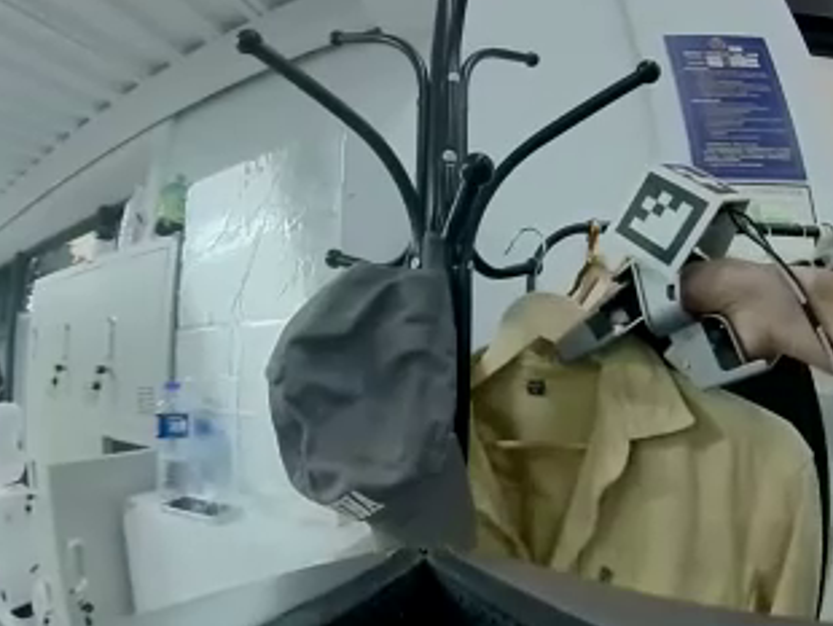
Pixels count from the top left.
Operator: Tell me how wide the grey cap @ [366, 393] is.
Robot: 13.4 cm
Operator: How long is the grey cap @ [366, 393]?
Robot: 19.8 cm
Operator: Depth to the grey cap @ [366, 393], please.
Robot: 30.2 cm
